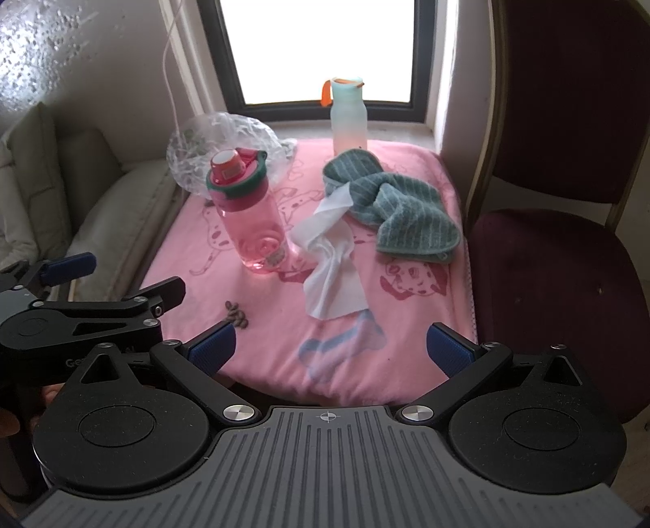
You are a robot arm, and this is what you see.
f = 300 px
By my estimate, the spot at column 310, row 361 is 13.2 inches from the camera.
By my estimate, the spot at column 447, row 200 is 18.4 inches from the camera.
By my estimate, the spot at column 418, row 458 is 1.8 inches from the camera.
By my estimate, the spot at column 87, row 144 is 23.0 inches from the camera.
By my estimate, the spot at column 425, row 46 is 18.7 inches from the camera.
By my estimate, the spot at column 513, row 79 is 12.4 inches from the camera.
The estimated distance from the spot at column 579, row 272 to the spot at column 87, row 144 is 43.9 inches.
